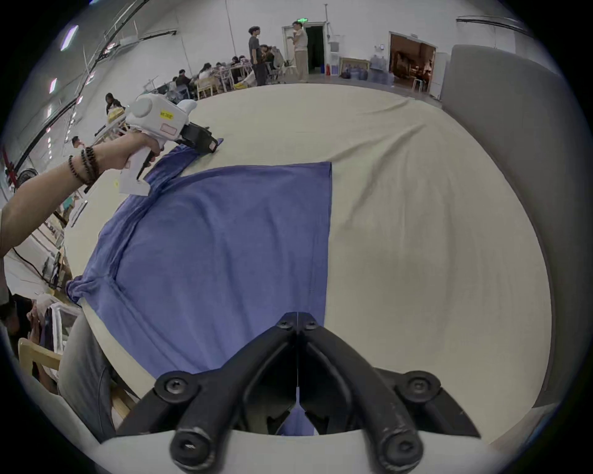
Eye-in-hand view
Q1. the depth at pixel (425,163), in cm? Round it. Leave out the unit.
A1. 29

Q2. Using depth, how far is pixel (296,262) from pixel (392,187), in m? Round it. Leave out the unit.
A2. 0.20

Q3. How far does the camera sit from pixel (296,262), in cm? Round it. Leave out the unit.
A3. 19

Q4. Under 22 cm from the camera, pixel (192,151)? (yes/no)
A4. no

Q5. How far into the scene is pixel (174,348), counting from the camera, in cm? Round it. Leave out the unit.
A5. 14

